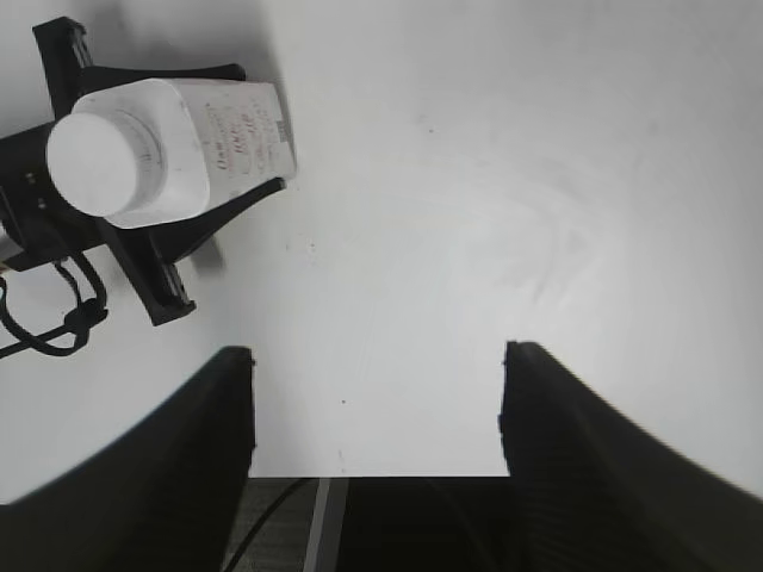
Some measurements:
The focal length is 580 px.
Prompt: For alignment with the white cap @ (104, 155), what lateral step should the arm take (millimeters)? Format: JSON Count right as positive.
Response: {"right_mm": -95}

Prompt: From the gripper's perspective, how far above or below its aim is the white cap @ (104, 155) (millimeters)? Format: JSON Use signs: + is up.
Response: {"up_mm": 22}

Prompt: Determine if the end effector, advanced 300 millimetres along its pointing direction, would still be short of the white cap @ (104, 155). Format: JSON
Response: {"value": false}

